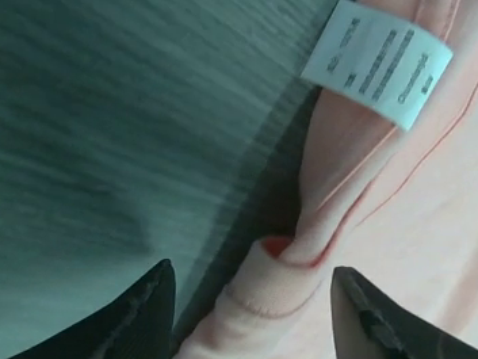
Does the white label located at column 373, row 57 have to move left or right to be centred horizontally in the picture? left
Assess: is the white label located at column 373, row 57 narrow enough for a finger spread of 2.6 inches? yes
